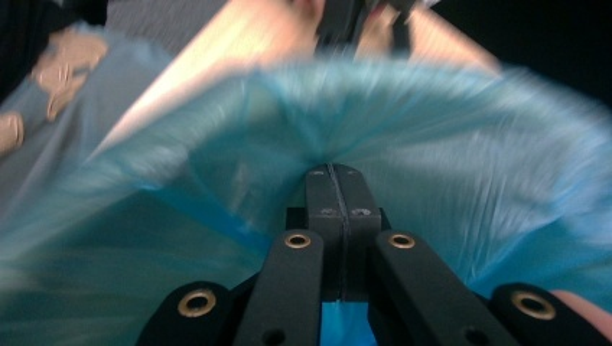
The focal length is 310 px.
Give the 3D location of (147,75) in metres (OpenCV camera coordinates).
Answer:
(-0.159, -0.098, 0.316)

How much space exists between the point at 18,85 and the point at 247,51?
0.197 meters

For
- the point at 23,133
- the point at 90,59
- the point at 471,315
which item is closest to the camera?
the point at 471,315

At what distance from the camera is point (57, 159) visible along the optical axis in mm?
277

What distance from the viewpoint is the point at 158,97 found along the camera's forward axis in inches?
9.88

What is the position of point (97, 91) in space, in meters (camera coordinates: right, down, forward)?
(-0.198, -0.078, 0.298)

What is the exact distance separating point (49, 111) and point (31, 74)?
0.117 feet

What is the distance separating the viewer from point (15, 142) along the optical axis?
0.261 m

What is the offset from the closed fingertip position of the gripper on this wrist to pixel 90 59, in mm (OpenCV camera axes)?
(-218, -117, 191)

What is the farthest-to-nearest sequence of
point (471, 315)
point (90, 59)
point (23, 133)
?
1. point (90, 59)
2. point (23, 133)
3. point (471, 315)

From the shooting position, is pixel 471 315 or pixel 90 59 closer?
pixel 471 315

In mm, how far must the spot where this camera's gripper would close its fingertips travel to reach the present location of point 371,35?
277

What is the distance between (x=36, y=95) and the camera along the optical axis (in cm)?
27.3

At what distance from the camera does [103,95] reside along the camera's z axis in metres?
0.298

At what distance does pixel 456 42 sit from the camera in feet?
1.235

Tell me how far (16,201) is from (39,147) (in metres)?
0.048

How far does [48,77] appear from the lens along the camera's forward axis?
281mm

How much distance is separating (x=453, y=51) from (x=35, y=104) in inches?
17.02

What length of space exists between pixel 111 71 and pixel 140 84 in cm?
2.9

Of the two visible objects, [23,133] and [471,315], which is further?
[23,133]

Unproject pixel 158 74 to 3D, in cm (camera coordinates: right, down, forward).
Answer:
(-15.0, -10.1, 31.8)

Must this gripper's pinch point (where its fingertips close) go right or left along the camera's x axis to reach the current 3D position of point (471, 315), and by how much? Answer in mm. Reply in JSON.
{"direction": "right", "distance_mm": 19}

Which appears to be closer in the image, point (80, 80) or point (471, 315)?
point (471, 315)

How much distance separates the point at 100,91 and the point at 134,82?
32mm

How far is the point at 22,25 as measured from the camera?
0.269m

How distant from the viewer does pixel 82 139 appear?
0.945ft
